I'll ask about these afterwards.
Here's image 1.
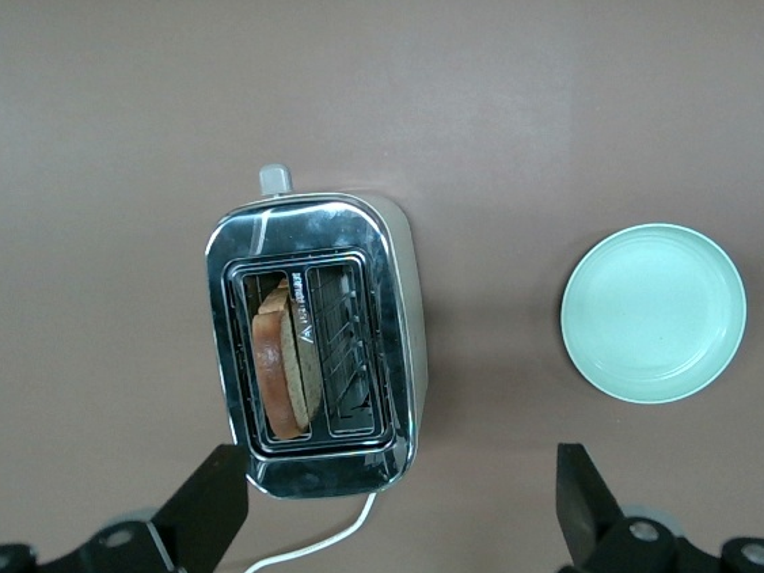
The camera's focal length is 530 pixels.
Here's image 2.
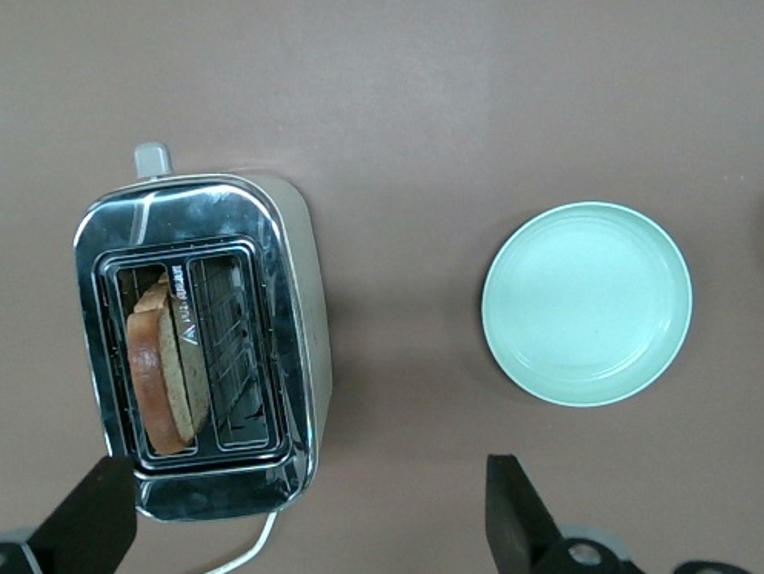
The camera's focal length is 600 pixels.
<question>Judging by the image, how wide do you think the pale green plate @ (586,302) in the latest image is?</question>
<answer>Close to 20.1 centimetres.</answer>
